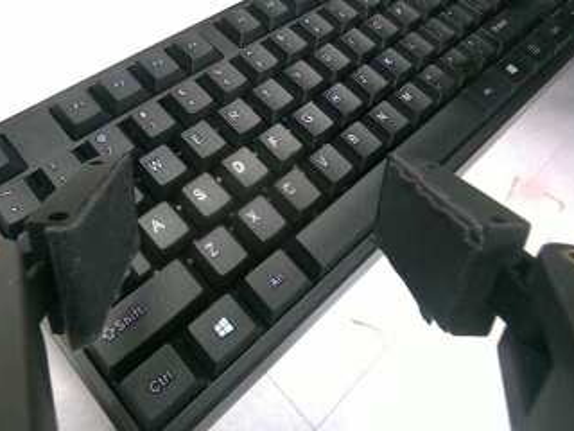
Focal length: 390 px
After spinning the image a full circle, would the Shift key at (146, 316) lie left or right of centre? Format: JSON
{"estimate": "left"}
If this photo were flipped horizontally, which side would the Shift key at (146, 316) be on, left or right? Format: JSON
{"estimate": "right"}
